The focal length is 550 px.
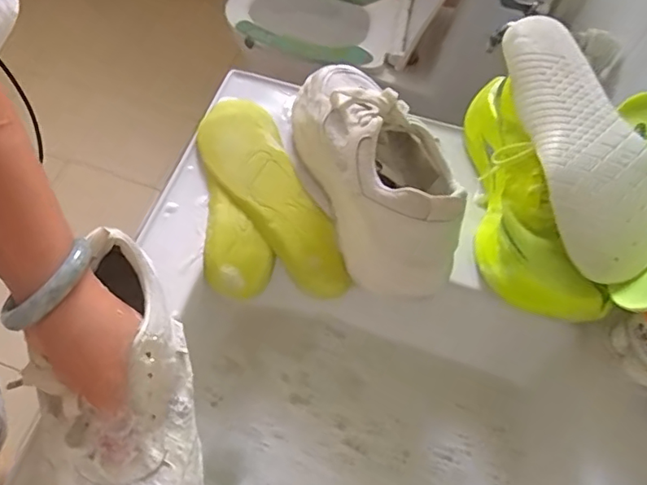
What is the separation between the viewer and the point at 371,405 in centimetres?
51.7

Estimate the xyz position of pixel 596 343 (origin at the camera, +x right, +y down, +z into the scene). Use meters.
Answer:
(0.220, 0.083, 0.516)

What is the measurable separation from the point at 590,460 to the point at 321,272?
10.20 inches

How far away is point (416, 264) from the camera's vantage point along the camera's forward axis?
0.45 metres

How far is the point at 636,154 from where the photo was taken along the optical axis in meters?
0.48

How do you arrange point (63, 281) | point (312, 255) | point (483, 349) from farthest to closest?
point (483, 349), point (312, 255), point (63, 281)

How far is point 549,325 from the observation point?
53.6 centimetres

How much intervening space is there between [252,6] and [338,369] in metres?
1.16

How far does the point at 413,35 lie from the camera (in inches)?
59.97

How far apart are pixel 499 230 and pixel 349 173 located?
0.473 feet

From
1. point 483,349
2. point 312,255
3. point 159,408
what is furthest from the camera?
point 483,349

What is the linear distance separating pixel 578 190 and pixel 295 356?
0.889 feet

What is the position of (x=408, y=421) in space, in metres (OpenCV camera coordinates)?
(0.070, 0.156, 0.515)

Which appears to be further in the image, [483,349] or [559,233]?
[483,349]

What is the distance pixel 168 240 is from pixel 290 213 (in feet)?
0.38

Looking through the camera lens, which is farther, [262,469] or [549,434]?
[549,434]

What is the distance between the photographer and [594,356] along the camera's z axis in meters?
0.52

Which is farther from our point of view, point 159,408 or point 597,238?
point 597,238

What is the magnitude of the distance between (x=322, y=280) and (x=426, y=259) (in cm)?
9.8

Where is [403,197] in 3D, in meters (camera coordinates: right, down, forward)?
(0.056, -0.035, 0.428)

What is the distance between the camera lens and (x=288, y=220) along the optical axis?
50.7 centimetres

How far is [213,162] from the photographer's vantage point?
0.53m

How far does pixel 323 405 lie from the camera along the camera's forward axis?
505 millimetres
